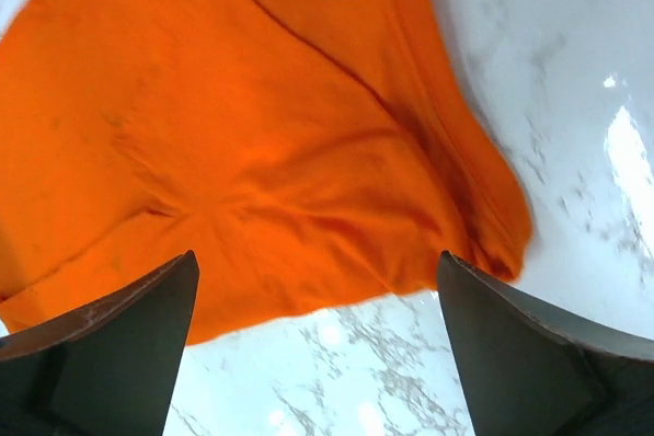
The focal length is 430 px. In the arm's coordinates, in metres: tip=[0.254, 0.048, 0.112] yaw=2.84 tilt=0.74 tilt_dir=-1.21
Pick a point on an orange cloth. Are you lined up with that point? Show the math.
Orange cloth: pixel (247, 104)
Where the gripper would land if it went straight down: (404, 195)
Gap right in the image ≈ -0.101 m
Gap up in the image ≈ 0.045 m
Image right, in the arm's axes = (cos(yaw), sin(yaw)) = (cos(2.84), sin(2.84)) = (-0.955, 0.297)
Image up, in the arm's axes = (-sin(yaw), cos(yaw)) = (-0.297, -0.955)
Move = gap right × image right + gap up × image up = -0.101 × (-0.955, 0.297) + 0.045 × (-0.297, -0.955) = (0.083, -0.073) m
Goal = tip + move = (0.254, 0.048) + (0.083, -0.073) = (0.337, -0.025) m
Length of the move = √(0.083² + (-0.073)²) = 0.111 m
Lined up (within 0.02 m)? 0.111 ≥ 0.02, so no
